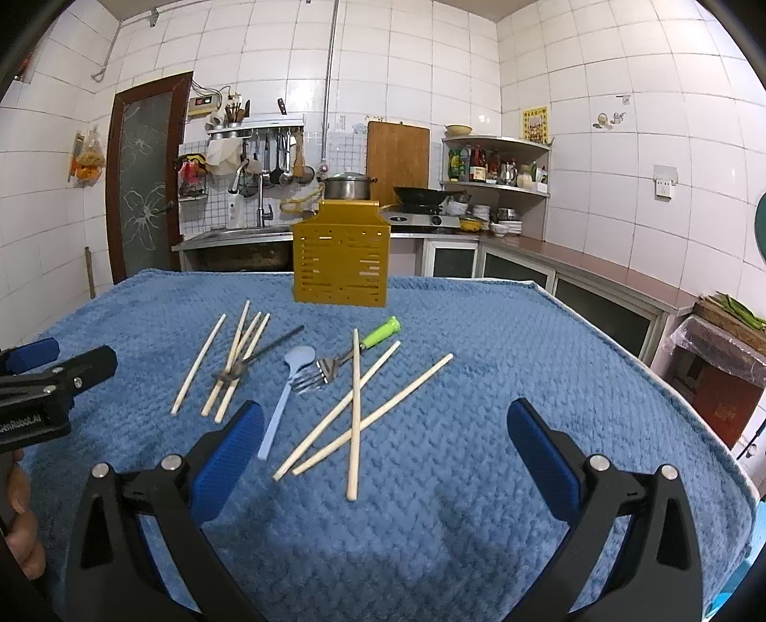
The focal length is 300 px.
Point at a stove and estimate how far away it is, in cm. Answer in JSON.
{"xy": [416, 217], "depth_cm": 142.1}
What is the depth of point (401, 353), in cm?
34.1
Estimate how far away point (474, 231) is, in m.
1.604
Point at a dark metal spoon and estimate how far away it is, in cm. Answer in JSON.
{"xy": [261, 351], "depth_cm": 31.0}
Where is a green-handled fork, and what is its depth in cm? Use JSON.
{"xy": [380, 332], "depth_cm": 36.4}
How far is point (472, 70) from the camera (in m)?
1.609
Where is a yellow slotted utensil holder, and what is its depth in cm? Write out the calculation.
Pixel: (340, 261)
Edge pixels: (293, 251), (388, 254)
Apparent size = sqrt((388 - 293)**2 + (254 - 251)**2) = 95 px
True size ~ 14.9 cm
Distance = focal length * true size / apparent size = 300 * 14.9 / 95 = 47.1 cm
